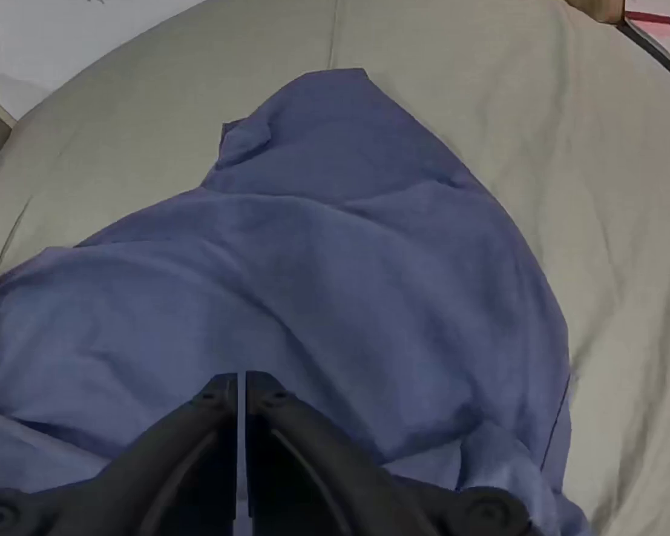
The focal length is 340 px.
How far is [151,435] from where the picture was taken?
68 mm

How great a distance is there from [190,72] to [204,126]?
17.5 cm

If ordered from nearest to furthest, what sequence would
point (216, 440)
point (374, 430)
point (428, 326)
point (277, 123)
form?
point (216, 440), point (374, 430), point (428, 326), point (277, 123)

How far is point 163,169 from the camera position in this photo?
325 millimetres

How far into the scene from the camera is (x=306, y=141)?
0.898 feet

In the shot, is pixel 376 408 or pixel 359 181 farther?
pixel 359 181

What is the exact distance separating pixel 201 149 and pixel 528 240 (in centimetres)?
30.6

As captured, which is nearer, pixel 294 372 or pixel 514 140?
pixel 294 372

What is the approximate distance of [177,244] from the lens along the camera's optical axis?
25.6cm

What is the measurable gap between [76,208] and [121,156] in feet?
0.300

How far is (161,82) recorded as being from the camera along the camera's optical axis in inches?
17.57

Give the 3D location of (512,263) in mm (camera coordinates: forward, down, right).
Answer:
(193, 0, 108)

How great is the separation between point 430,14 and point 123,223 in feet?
1.457

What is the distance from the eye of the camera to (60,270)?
27.6 cm

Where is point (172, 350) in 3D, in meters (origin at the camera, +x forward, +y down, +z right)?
(0.214, 0.059, -0.109)

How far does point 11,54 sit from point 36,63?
104mm

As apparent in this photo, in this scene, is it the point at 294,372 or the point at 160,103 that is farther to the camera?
the point at 160,103

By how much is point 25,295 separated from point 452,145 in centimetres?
46.0

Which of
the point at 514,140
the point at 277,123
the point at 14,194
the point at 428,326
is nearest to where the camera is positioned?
the point at 428,326

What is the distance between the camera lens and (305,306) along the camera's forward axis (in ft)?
0.704

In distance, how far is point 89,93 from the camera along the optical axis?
0.562 m

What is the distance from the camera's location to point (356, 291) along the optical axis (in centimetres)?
21.2

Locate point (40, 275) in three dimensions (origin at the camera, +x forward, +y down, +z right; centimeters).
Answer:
(28.3, 1.6, -32.2)
